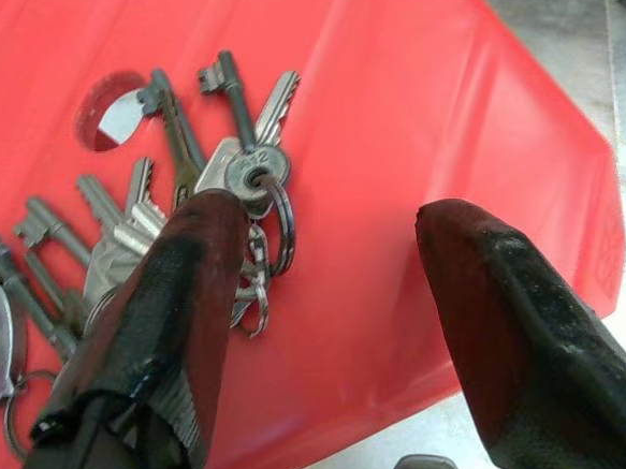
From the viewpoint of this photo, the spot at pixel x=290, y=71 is 13 centimetres away.
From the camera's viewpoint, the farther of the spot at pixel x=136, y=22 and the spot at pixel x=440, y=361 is the spot at pixel x=136, y=22.
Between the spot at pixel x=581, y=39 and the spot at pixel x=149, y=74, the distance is 66 centimetres.
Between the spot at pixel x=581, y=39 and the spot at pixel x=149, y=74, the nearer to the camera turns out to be the spot at pixel x=149, y=74.
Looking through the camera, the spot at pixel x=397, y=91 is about 12 centimetres away.
